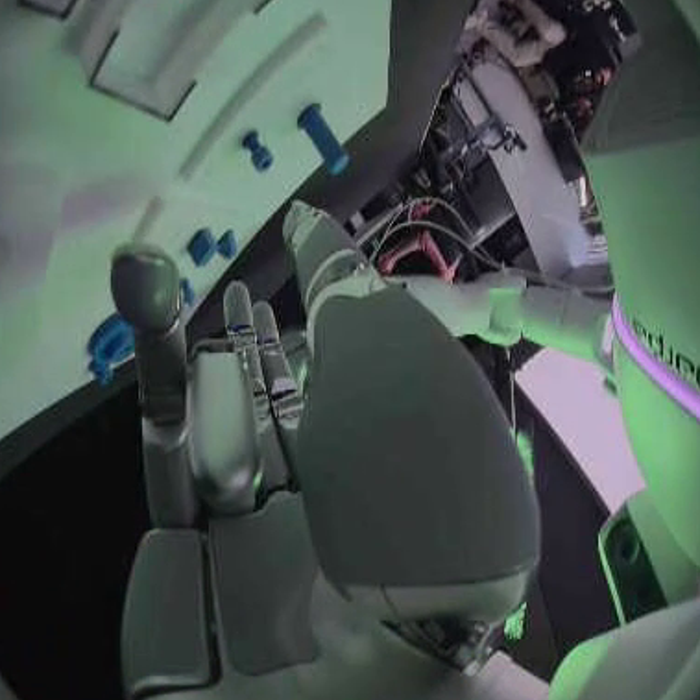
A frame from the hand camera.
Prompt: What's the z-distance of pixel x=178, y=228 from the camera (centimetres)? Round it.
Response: 15 cm.

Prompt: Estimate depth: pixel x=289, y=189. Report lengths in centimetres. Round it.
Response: 25 cm.

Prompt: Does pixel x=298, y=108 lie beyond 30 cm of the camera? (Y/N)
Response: N.

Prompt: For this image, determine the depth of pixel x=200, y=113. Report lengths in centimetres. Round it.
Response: 9 cm.

